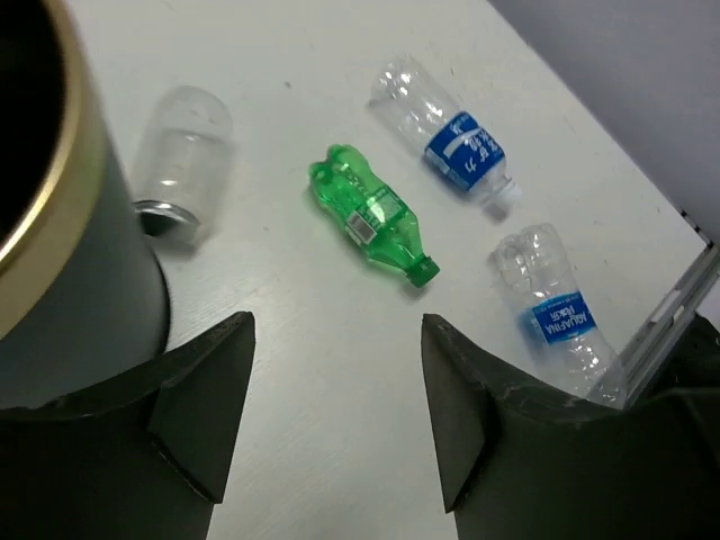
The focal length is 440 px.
Q1. With only rightward moves allowed in the camera's view, which of the small bottle near (576, 359) or the green bottle near (376, 218) should be moved to close the gap between them?
A1. The green bottle.

Q2. If a sheet slid horizontally across the camera's lens and covered the green bottle near (376, 218) before the small bottle near (576, 359), which side did it come in from, right or left?
A2. Left.

